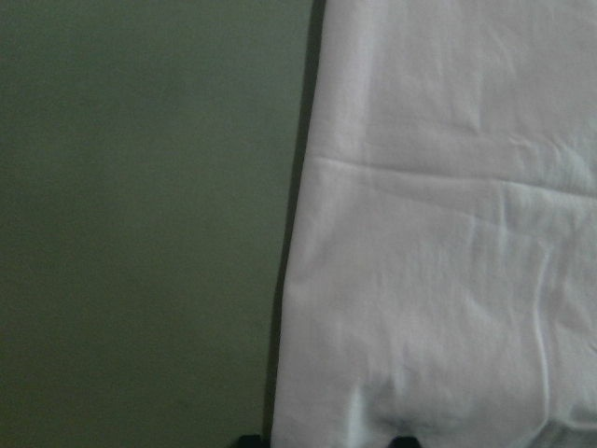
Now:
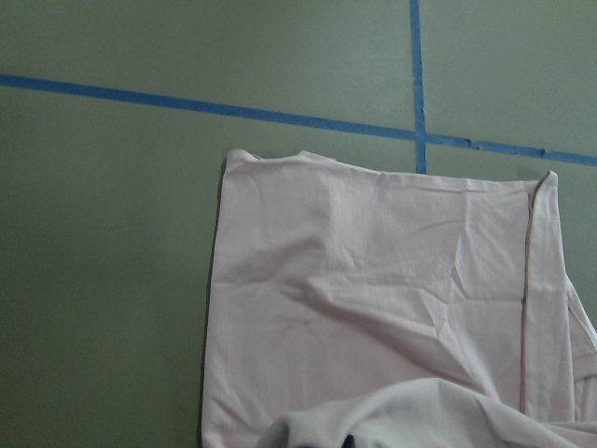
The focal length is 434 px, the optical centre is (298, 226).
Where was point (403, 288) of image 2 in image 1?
out of view
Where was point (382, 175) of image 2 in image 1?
out of view
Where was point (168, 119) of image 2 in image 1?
out of view
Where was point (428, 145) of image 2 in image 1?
out of view
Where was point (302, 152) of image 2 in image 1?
out of view
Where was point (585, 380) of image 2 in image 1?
out of view
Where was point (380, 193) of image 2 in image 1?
out of view
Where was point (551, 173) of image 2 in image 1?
out of view
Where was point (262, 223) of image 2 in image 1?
out of view
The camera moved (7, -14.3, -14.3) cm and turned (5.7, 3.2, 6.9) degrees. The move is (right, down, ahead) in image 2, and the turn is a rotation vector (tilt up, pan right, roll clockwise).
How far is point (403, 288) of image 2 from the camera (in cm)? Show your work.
Match in image 1: out of view, so can't triangulate
Depth ≈ 36.0 cm
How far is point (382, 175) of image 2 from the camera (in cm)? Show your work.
Match in image 1: out of view, so can't triangulate
Depth ≈ 38.3 cm
